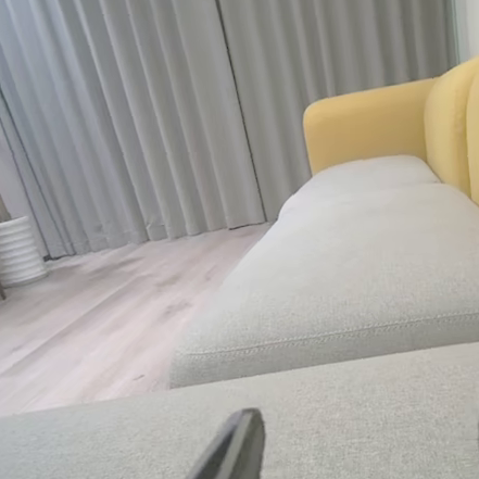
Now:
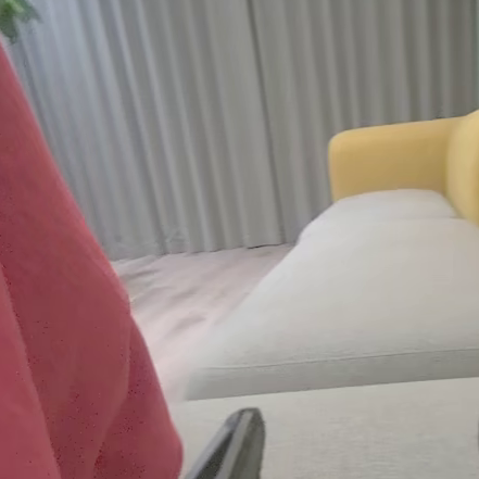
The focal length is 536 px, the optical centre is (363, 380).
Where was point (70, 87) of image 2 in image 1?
[34, 75]
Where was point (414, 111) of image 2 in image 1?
[388, 75]
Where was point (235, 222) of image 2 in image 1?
[214, 203]
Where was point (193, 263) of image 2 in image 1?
[176, 248]
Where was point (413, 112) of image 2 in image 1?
[387, 76]
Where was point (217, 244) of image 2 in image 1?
[199, 228]
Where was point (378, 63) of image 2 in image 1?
[348, 27]
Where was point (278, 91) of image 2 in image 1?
[248, 64]
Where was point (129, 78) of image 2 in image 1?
[94, 62]
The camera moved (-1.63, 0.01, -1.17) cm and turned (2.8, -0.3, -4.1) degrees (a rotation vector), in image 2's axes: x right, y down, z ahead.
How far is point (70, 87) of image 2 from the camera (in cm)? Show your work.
In image 1: (34, 75)
Lens distortion: too large to triangulate
Depth: about 354.8 cm
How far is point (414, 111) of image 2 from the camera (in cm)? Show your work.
In image 1: (388, 75)
Lens distortion: small
With the camera's turn undone = (388, 75) rotated by (-2.8, 0.3, 4.1) degrees = (410, 111)
Disparity in x = 410 - 414 = -4 px, too small to triangulate
Depth: about 354.3 cm
